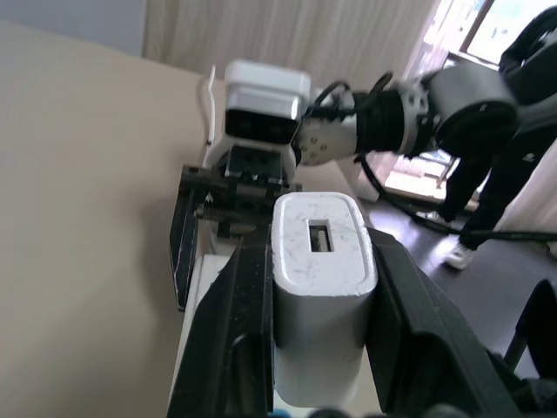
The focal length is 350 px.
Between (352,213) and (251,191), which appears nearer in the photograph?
(352,213)

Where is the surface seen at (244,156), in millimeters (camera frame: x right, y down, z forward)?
(-22, -34, 219)

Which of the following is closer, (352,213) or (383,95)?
(352,213)

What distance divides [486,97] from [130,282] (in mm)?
288

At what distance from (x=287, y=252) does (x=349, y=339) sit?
0.076 feet

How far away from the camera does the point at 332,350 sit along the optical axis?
3.04 inches

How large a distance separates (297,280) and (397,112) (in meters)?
0.262

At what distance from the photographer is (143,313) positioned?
19.2cm

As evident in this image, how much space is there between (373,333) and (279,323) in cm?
2.0

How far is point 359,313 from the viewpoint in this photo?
0.071m

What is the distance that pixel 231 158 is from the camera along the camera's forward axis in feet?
0.706

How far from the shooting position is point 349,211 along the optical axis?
3.39 inches

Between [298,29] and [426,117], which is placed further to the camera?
[298,29]

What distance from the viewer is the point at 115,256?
0.222m

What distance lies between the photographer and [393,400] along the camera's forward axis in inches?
2.61

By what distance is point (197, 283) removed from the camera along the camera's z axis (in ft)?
0.560

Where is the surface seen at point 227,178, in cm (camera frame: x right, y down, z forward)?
(-3.1, -1.9, 20.9)

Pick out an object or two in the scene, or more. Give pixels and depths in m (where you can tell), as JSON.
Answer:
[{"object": "white charger", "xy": [320, 287], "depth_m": 0.069}, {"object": "person", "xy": [504, 177]}]
